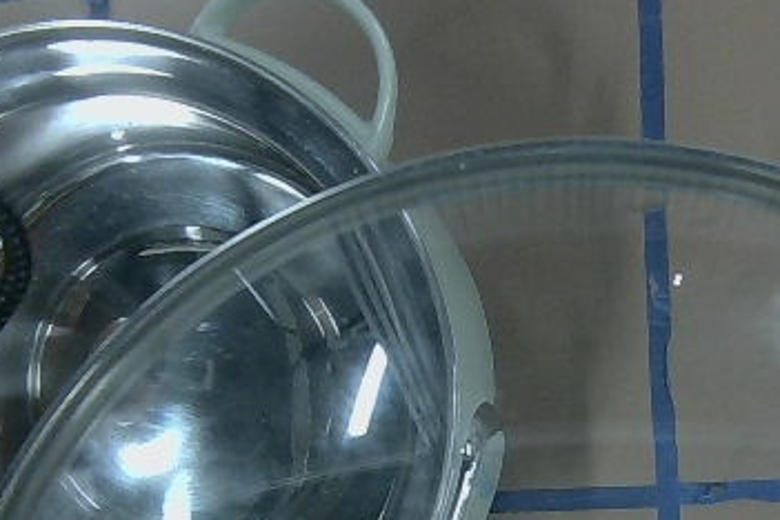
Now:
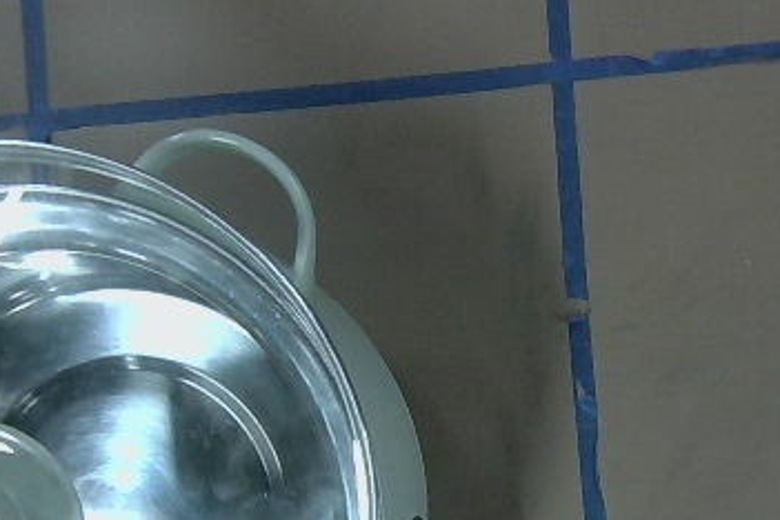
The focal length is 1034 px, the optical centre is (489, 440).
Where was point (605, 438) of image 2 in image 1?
[678, 336]
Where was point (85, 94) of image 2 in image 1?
out of view
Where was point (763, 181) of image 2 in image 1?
out of view
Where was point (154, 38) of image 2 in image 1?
out of view
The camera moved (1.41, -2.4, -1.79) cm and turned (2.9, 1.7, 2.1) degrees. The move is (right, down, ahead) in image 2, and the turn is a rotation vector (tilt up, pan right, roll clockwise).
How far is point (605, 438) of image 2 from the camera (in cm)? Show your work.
Same point in image 1: (678, 336)
Lens distortion: small
Without the rotation = (678, 336) rotated by (-2.9, -1.7, -2.1) degrees = (643, 383)
Shift in y = 383 − 438 = -55 px
Pixels from centre = 383 − 440 = -57 px
Depth = (focal length × move down − pixels from centre × move ahead) / shift = (1034 × (-2.4) − (-57) × (-1.79)) / (-55) = (-2481.6 − 102.03) / (-55) = -2583.63 / (-55) = 47.0 cm
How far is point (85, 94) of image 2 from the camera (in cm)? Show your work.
Same point in image 1: out of view, so can't triangulate
Depth ≈ 47.5 cm
